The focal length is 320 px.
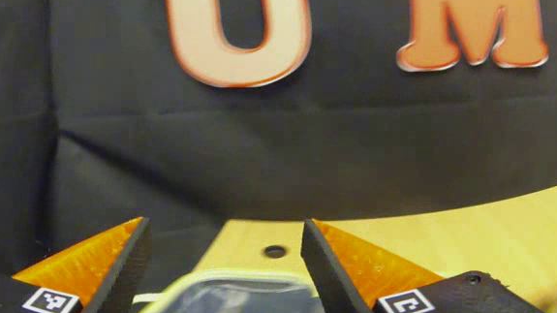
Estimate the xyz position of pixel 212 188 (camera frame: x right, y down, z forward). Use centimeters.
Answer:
(-15.5, 9.0, 73.2)

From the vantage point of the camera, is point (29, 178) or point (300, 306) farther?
point (29, 178)

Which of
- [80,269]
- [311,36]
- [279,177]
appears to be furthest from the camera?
[279,177]

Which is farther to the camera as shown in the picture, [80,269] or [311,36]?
[311,36]

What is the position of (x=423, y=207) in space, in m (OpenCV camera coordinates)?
(0.352, 0.153, 0.689)

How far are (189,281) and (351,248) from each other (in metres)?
0.410

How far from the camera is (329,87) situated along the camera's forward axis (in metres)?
0.584

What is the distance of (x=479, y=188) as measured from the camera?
62.1 centimetres

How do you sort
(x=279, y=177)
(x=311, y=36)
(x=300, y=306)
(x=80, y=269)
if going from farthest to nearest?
(x=279, y=177), (x=311, y=36), (x=300, y=306), (x=80, y=269)

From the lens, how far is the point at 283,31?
0.532 metres

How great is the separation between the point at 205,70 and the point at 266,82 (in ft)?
0.426

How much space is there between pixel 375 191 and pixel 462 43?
0.407m

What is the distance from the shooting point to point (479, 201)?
639 mm

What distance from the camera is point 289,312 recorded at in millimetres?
412

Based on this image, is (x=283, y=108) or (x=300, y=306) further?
(x=283, y=108)

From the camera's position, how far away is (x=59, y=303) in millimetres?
66

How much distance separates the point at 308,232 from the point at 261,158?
534 millimetres

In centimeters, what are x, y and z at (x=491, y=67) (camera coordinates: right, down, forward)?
(44.4, -17.1, 50.0)

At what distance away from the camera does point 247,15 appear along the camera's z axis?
53.4 centimetres

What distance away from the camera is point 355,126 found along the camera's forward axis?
2.039 ft

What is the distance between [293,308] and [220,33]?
57.1cm

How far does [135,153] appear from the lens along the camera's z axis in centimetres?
68.7

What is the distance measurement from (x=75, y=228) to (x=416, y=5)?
96.6cm
